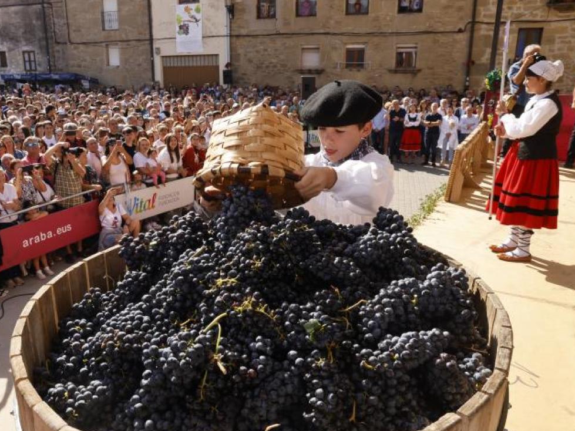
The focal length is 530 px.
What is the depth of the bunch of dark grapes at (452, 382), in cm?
193.8
